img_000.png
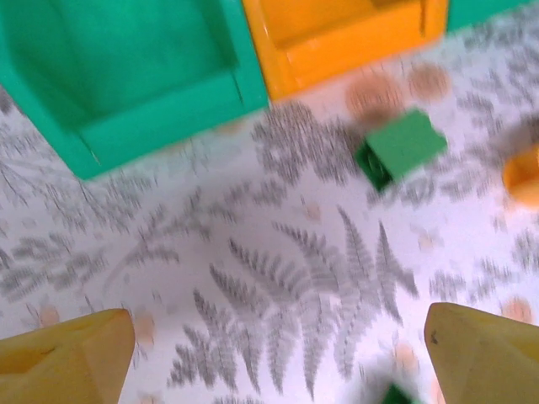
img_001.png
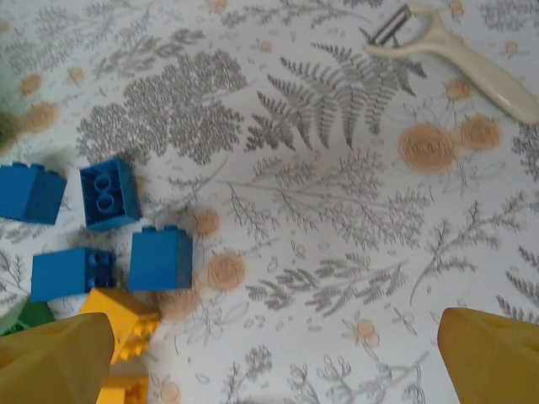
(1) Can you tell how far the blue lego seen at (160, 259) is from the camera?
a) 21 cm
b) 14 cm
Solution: a)
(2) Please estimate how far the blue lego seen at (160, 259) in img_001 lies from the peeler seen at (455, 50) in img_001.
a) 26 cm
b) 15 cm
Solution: a)
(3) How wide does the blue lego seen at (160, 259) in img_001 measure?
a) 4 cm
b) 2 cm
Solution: a)
